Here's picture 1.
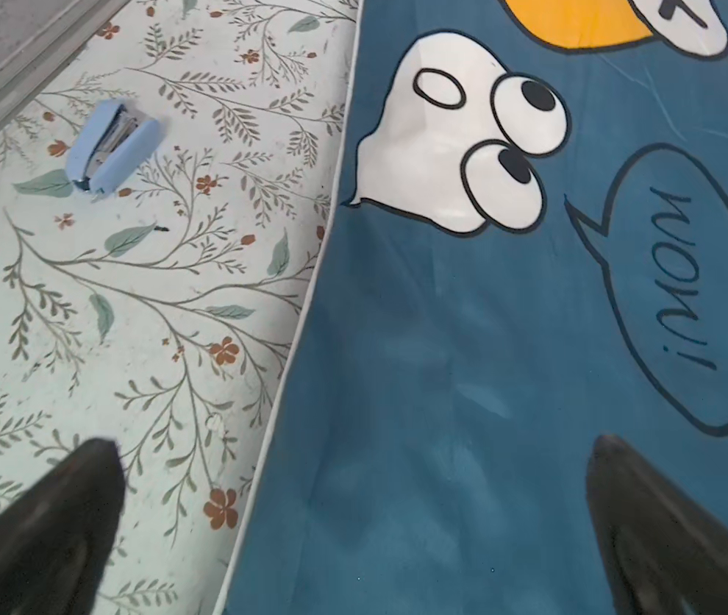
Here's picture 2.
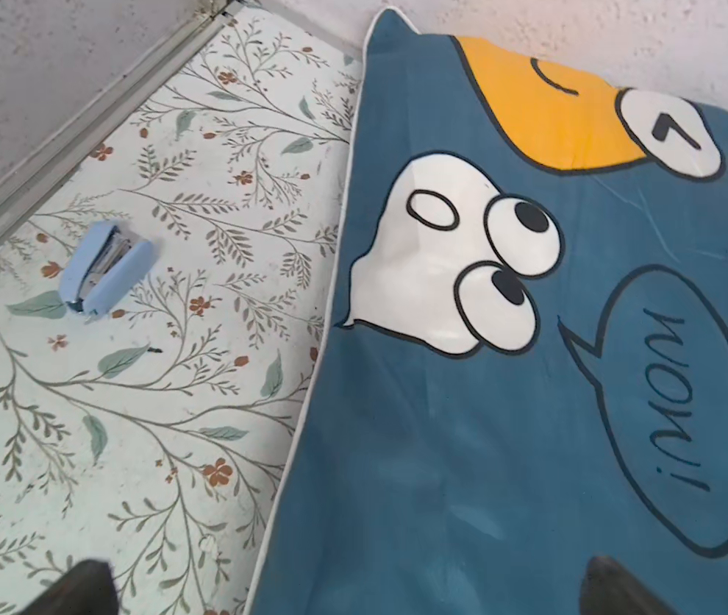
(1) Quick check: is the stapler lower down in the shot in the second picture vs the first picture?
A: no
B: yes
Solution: B: yes
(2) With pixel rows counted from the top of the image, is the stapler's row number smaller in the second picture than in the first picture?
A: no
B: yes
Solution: A: no
